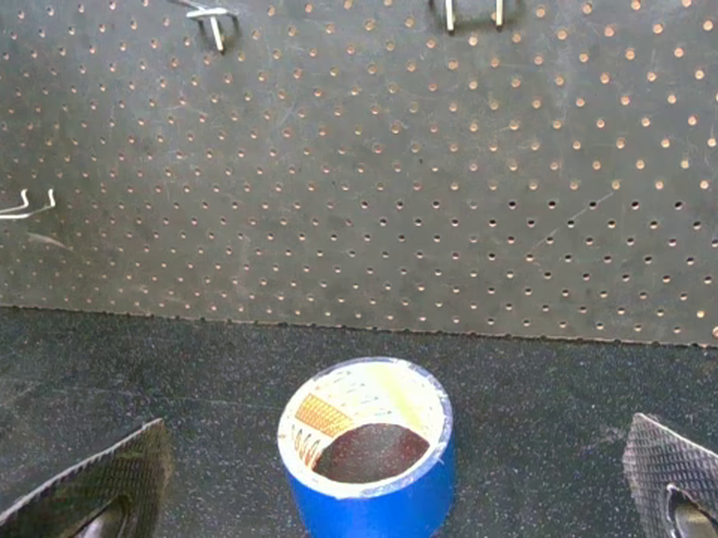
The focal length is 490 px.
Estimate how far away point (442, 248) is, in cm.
35.8
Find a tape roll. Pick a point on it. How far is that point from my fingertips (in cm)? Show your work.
Where the fingertips would meet: at (399, 424), depth ≈ 9.9 cm
Tape roll: at (373, 393), depth ≈ 29.3 cm
Forward = object depth - fingertip depth = 29.3 - 9.9 = 19.4 cm
Right of the fingertips ≈ -1.5 cm
Down from the fingertips ≈ 4.1 cm
Straight-line distance = √(forward² + right² + down²) = √(19.4² + (-1.5)² + 4.1²) = 19.9 cm
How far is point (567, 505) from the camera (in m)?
0.25
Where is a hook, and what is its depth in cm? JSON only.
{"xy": [0, 215], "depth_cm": 43.3}
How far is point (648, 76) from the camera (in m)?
0.28
